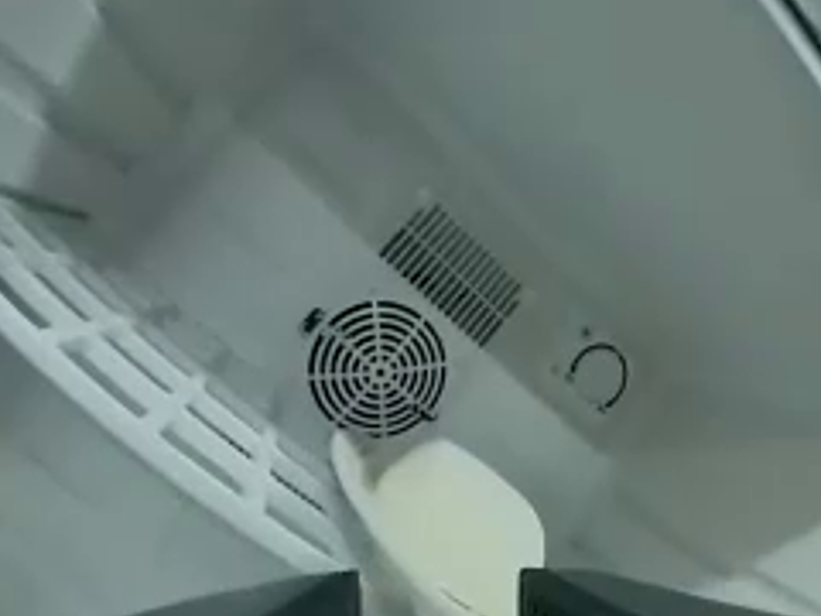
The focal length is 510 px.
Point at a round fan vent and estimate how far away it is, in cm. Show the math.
Position in the image: (374, 361)
Endpoints: (311, 382), (445, 355)
Size in pixels = √((445 − 311)² + (382 − 355)²) = 137 px
Real size ≈ 7.8 cm
Distance from the camera = focal length × real size ÷ size in pixels = 510 × 7.8 ÷ 137 = 29.0 cm
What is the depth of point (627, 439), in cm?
33.7
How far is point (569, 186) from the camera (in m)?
0.250
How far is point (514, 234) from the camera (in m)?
0.312
